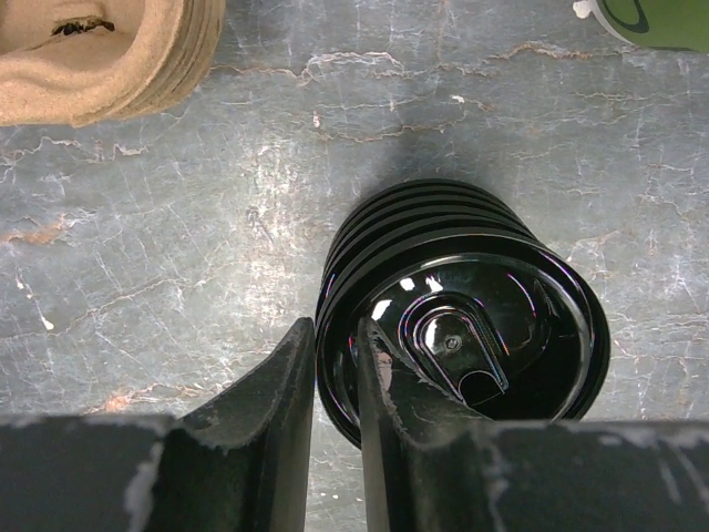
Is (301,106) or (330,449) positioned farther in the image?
(330,449)

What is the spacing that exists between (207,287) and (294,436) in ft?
0.539

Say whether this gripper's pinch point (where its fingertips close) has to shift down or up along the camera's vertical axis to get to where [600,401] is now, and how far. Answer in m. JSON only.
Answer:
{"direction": "down", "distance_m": 0.049}

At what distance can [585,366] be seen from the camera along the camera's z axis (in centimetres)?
14.9

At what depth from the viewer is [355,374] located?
15.0cm

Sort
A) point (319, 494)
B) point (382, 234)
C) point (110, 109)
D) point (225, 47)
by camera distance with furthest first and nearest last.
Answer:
point (319, 494) → point (225, 47) → point (382, 234) → point (110, 109)

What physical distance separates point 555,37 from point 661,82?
4.6 cm

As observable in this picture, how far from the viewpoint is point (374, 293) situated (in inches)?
5.74

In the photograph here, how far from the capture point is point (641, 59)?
18.9 cm

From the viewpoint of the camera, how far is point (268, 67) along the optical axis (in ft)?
0.649

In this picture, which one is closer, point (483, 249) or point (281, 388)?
point (281, 388)

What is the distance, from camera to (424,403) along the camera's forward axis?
0.082 meters

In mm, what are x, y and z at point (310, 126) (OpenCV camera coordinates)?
(-19, -60, 205)

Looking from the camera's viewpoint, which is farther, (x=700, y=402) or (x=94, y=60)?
(x=700, y=402)

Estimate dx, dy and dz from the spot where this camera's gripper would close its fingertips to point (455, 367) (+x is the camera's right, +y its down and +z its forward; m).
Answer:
(0.041, 0.016, 0.019)

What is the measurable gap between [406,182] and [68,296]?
0.180 m

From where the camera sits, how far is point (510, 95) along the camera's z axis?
19.6 centimetres

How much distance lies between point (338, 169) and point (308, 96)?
3.3 centimetres

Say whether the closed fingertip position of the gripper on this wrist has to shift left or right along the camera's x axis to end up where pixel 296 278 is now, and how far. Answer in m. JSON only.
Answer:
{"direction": "left", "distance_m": 0.022}

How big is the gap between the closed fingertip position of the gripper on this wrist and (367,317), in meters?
0.011

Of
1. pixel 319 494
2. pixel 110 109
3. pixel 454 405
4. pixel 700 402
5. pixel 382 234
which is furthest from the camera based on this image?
pixel 319 494

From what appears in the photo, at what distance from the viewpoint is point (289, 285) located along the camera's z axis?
23.1 centimetres

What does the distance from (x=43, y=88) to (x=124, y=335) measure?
15.1cm

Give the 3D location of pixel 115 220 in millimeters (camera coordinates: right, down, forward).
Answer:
(-114, -22, 225)

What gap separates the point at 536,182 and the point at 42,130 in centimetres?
22.2

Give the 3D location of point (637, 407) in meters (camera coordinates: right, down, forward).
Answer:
(0.142, 0.071, 0.243)

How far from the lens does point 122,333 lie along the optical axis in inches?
9.71
